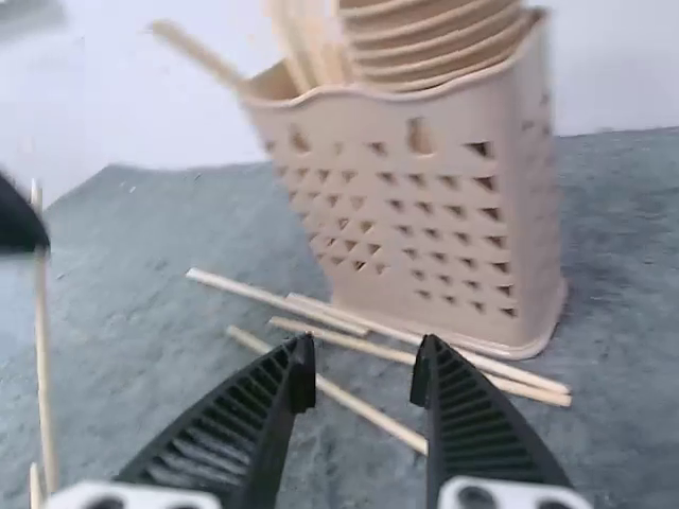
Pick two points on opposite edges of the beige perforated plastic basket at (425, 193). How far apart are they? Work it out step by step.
True size ≈ 13.5 cm
Edge pixels: (307, 231), (555, 178)
Size in the image = √((555 − 307)² + (231 − 178)²) = 254 px
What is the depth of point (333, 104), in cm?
21.1
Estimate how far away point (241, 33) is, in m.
0.487
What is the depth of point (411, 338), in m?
0.277
